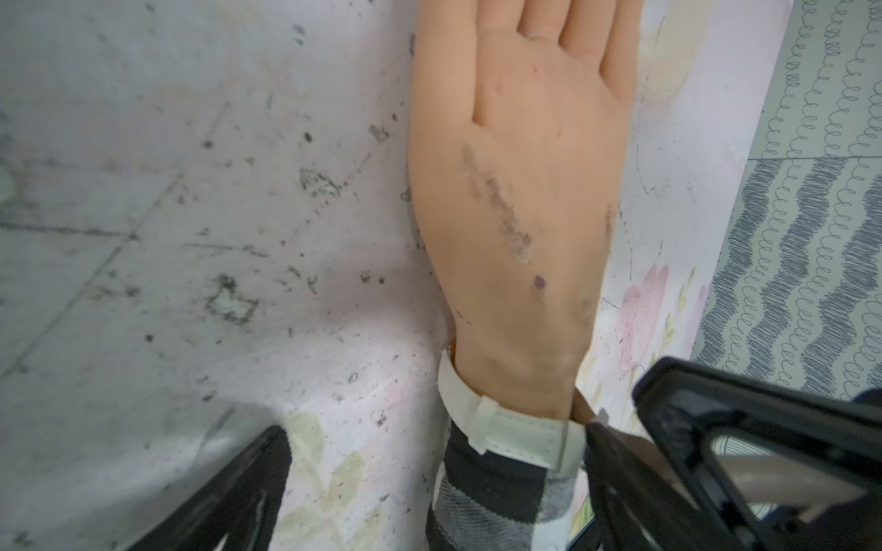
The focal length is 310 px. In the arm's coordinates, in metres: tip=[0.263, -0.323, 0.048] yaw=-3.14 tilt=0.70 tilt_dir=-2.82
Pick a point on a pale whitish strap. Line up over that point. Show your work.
Pale whitish strap: pixel (546, 442)
Going straight down, the gripper lands at: (386, 393)
Offset right in the picture: about 0.032 m
Offset up in the picture: about -0.004 m
Picture right, in the arm's axes = (cos(yaw), sin(yaw)) = (cos(-3.14), sin(-3.14)) = (-1.000, -0.002)
Picture up, in the arm's axes = (-sin(yaw), cos(yaw)) = (0.002, -1.000)
Move = offset right * picture right + offset up * picture up = 0.032 * (-1.000, -0.002) + (-0.004) * (0.002, -1.000) = (-0.032, 0.004) m
Goal = tip + move = (0.263, -0.323) + (-0.032, 0.004) = (0.231, -0.319) m
Length of the move = sqrt((-0.032)^2 + 0.004^2) = 0.032 m
Lined up before moving (within 0.02 m)? 0.032 >= 0.02, so no
